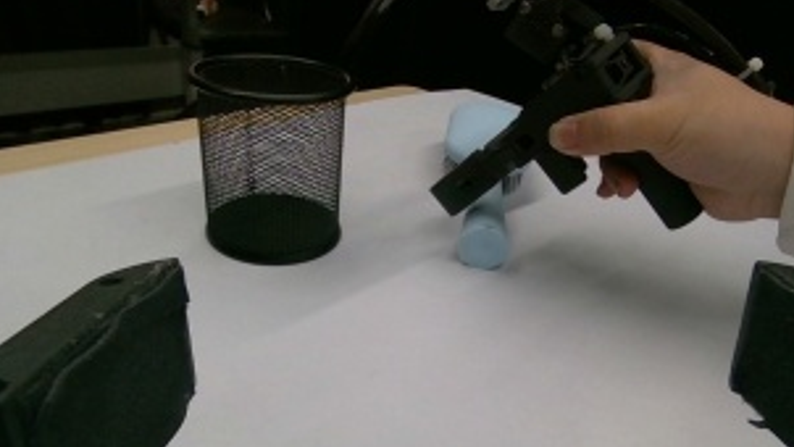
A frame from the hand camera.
Q1. Can u tell how long the cup is
A1. ~5.0 inches.

Q2. In the real world, how wide is the cup?
A2. ~2.9 inches.

Q3. Taking depth into account, what's the distance between the cup at (269, 151) and the brush at (487, 230)?
A3. ~5.3 inches.

